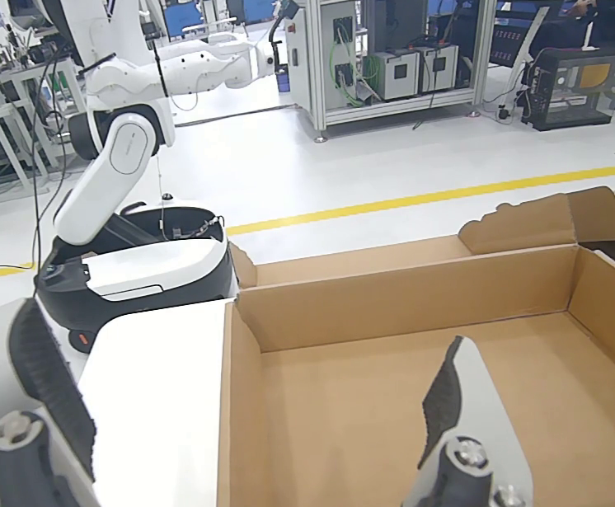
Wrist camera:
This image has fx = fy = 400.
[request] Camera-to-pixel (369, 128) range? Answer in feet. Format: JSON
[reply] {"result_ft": 10.6}
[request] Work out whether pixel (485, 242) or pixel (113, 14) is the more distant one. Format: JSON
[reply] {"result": "pixel (113, 14)"}
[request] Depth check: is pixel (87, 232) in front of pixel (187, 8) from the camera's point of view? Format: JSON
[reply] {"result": true}
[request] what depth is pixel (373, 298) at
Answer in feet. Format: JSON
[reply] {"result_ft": 1.2}
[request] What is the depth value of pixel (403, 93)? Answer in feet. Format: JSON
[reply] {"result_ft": 10.3}
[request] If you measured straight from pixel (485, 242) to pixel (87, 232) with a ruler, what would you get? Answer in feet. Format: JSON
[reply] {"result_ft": 4.1}
